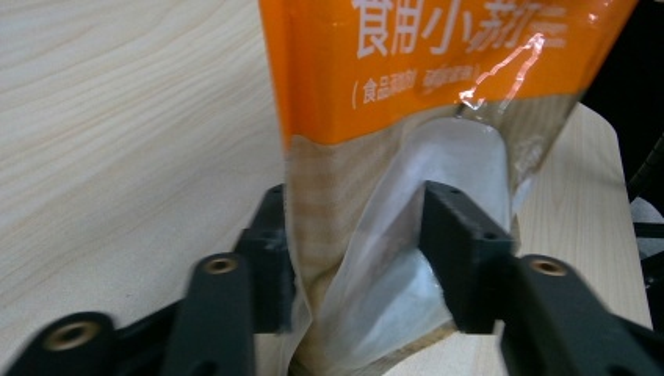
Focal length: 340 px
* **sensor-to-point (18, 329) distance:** 11.0 cm
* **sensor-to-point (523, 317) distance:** 6.2 cm
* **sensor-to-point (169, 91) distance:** 18.9 cm
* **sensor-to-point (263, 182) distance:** 17.3 cm
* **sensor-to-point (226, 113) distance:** 19.2 cm
